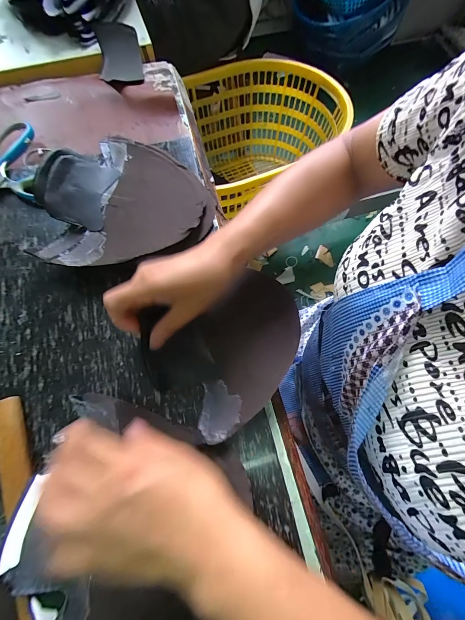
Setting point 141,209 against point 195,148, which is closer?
point 141,209

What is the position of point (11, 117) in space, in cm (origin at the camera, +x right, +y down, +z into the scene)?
(-36.5, -31.8, 45.7)

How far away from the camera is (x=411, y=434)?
17.3 centimetres

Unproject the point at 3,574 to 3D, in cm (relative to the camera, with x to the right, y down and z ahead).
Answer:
(-17.3, 20.0, 20.9)

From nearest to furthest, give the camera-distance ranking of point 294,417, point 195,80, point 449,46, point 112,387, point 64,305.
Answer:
point 112,387 → point 64,305 → point 294,417 → point 195,80 → point 449,46

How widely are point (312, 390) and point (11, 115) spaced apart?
2.101ft

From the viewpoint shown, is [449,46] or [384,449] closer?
[384,449]

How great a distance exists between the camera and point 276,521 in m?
0.258

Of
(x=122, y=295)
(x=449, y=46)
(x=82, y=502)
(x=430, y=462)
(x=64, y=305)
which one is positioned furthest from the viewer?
(x=449, y=46)

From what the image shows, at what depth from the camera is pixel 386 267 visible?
0.686 ft

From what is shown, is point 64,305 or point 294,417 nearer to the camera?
point 64,305

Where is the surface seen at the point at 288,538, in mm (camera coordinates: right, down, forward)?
(51, 209, 254)

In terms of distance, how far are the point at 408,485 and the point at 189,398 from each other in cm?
19.7

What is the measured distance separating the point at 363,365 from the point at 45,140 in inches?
21.95

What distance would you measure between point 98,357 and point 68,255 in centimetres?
12.6

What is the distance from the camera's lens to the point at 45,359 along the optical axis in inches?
12.18

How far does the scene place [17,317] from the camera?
32.7 cm

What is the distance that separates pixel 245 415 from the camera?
0.282 m

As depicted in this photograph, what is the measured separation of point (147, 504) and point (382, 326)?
199 millimetres

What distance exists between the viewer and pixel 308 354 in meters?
0.386

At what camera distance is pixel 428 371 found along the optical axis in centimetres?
17.2

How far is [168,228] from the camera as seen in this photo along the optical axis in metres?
0.337

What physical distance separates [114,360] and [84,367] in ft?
0.110
